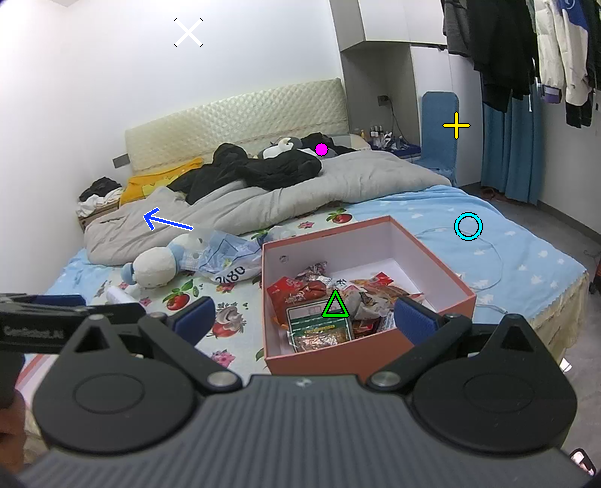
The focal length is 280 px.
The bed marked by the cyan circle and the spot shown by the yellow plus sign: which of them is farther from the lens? The spot shown by the yellow plus sign
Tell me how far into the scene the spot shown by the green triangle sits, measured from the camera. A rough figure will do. About 48 centimetres
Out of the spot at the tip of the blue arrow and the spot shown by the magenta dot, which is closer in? The spot at the tip of the blue arrow
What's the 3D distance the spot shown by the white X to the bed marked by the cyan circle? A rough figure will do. About 236 centimetres
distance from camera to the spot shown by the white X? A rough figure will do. About 168 centimetres
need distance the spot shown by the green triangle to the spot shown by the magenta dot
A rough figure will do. About 127 centimetres
